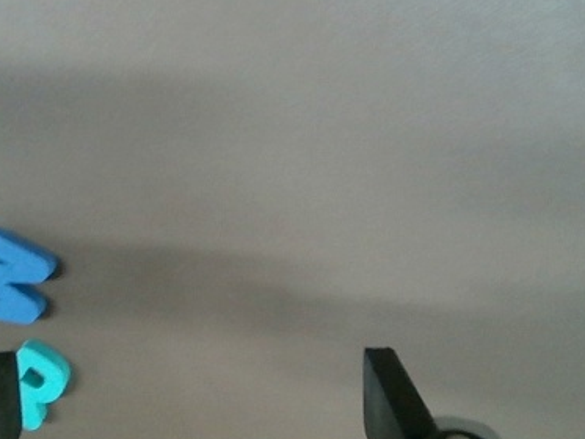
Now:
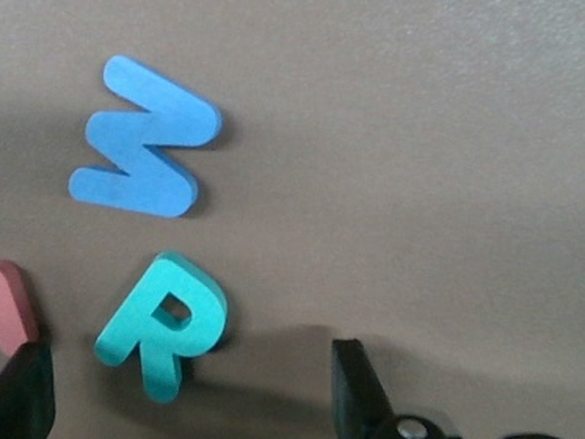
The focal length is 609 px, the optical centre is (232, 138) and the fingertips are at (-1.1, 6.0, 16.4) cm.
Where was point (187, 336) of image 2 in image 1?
[43, 391]
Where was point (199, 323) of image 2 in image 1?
[49, 384]
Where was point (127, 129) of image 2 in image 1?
out of view
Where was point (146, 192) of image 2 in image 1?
[10, 310]
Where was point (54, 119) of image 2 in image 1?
out of view
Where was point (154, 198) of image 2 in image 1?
[15, 313]
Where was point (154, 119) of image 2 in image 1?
[11, 268]
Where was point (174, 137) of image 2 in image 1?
[23, 278]
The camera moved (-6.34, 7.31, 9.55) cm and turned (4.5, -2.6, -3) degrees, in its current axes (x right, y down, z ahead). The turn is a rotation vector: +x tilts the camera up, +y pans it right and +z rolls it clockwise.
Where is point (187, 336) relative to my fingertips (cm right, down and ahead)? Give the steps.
Match in image 1: (43, 391)
Lens distortion: small
Without the rotation = (43, 391) rotated by (-4.5, 2.6, 3) degrees = (52, 435)
Parallax in x = 52 - 187 = -135 px
Pixels from centre = 52 - 232 = -180 px
Depth = (focal length × move right - pixels from centre × move ahead) / parallax = (609 × (-6.34) - (-180) × 9.55) / (-135) = (-3861.06 - (-1719)) / (-135) = -2142.06 / (-135) = 15.9 cm
Right of the camera = (x - centre x) × depth / focal length = (187 - 232) × 15.9 / 609 = -1.2 cm
Down from the camera = (y - centre y) × depth / focal length = (336 - 138) × 15.9 / 609 = 5.2 cm
Offset = (right, down, depth) - fingertips = (-1.2, 5.2, 15.9) - (-1.1, 6.0, 16.4) = (-0.1, -0.8, -0.5) cm
If I closed now, would that point be between the fingertips? yes
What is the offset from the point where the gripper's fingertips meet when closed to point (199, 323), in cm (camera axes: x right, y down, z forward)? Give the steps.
Match in image 1: (49, 384)
Lens distortion: small
Without the rotation = (49, 384) rotated by (-4.5, 2.6, 3) degrees = (59, 428)
Parallax in x = 59 - 199 = -140 px
Pixels from centre = 59 - 232 = -173 px
Depth = (focal length × move right - pixels from centre × move ahead) / parallax = (609 × (-6.34) - (-173) × 9.55) / (-140) = (-3861.06 - (-1652.15)) / (-140) = -2208.91 / (-140) = 15.8 cm
Right of the camera = (x - centre x) × depth / focal length = (199 - 232) × 15.8 / 609 = -0.9 cm
Down from the camera = (y - centre y) × depth / focal length = (323 - 138) × 15.8 / 609 = 4.8 cm
Offset = (right, down, depth) - fingertips = (-0.9, 4.8, 15.8) - (-1.1, 6.0, 16.4) = (0.2, -1.2, -0.6) cm
If I closed now, would that point be between the fingertips? maybe
